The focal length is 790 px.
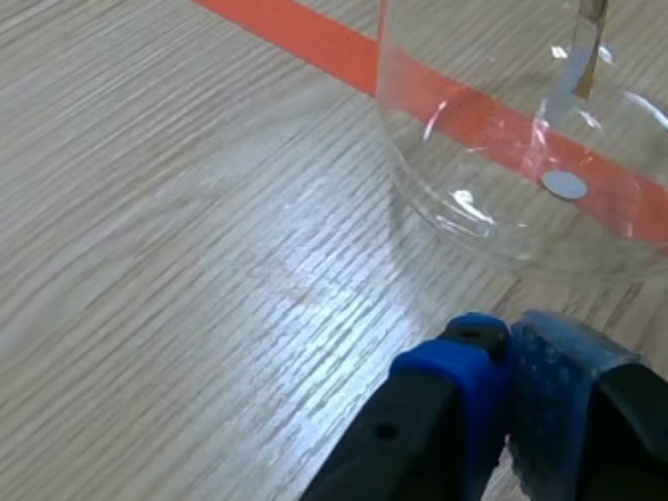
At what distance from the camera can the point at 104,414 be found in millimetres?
171

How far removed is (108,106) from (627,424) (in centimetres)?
18.4

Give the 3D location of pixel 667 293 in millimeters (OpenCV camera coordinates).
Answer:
(79, 10, 178)

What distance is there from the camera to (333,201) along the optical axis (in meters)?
0.204

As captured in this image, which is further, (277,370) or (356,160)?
(356,160)

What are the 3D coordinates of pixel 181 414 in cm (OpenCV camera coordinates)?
(-3.2, 3.5, 16.9)

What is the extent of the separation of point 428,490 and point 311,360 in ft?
0.287

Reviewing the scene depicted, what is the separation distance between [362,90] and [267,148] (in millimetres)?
34

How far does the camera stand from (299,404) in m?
0.168

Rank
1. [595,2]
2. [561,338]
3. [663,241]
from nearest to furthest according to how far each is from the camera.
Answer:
1. [561,338]
2. [595,2]
3. [663,241]

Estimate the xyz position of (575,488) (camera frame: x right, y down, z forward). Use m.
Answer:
(0.033, 0.032, 0.101)

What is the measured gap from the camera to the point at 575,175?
20.2 cm

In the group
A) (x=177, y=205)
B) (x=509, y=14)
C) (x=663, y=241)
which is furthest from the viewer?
(x=509, y=14)

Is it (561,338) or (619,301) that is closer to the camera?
(561,338)

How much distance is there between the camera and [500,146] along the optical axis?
0.211m

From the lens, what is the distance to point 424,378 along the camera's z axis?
0.103 metres

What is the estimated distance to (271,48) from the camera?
0.802 ft

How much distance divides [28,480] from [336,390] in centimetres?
6.4

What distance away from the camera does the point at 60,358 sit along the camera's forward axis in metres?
0.181

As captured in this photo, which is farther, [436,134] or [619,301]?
[436,134]

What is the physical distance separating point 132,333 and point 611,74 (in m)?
0.152

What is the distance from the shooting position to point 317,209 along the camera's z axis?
203 mm

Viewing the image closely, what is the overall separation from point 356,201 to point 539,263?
50mm
